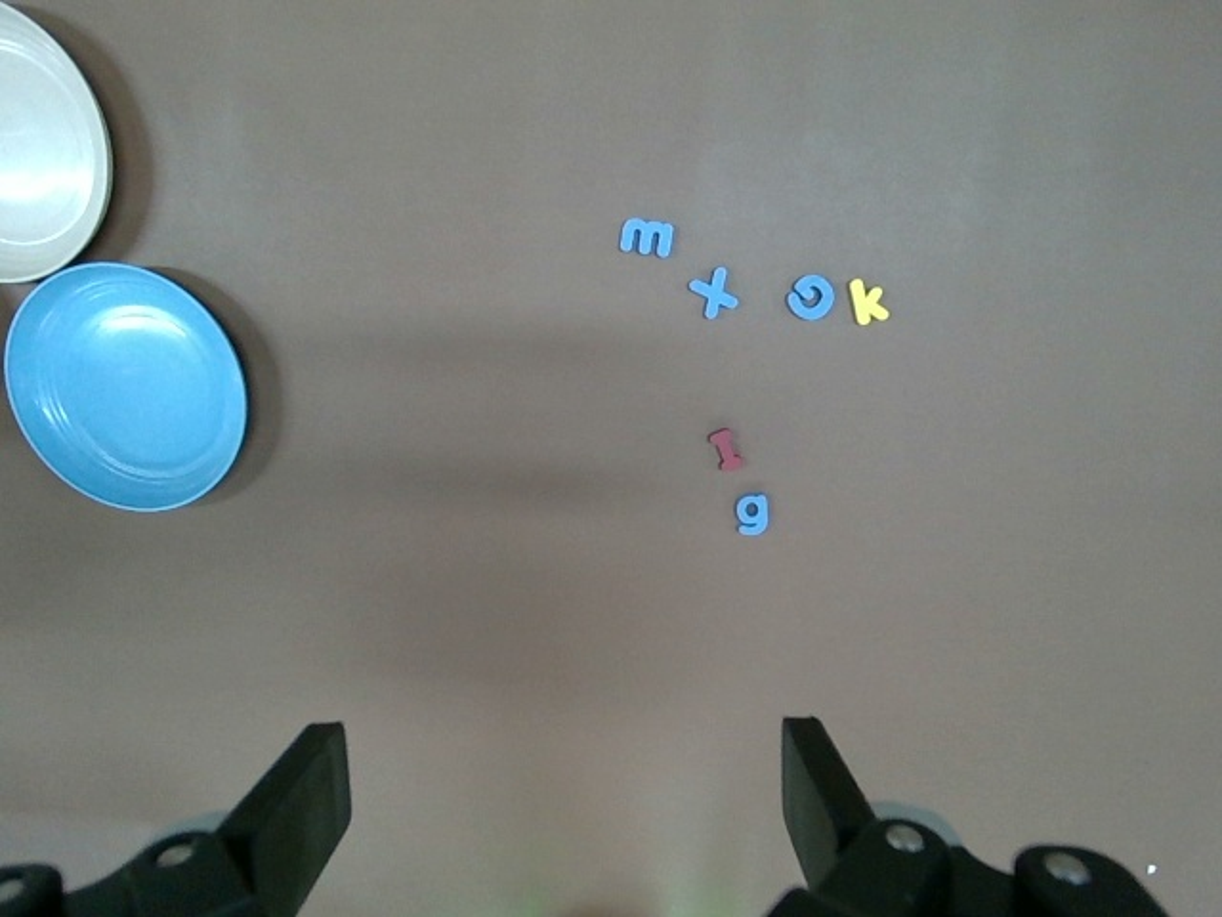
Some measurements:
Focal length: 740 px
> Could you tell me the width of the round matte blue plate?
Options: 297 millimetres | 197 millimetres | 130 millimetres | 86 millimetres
197 millimetres
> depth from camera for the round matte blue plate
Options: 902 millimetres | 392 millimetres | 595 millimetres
595 millimetres
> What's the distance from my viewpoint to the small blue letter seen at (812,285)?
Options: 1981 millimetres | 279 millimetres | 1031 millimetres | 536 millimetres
536 millimetres
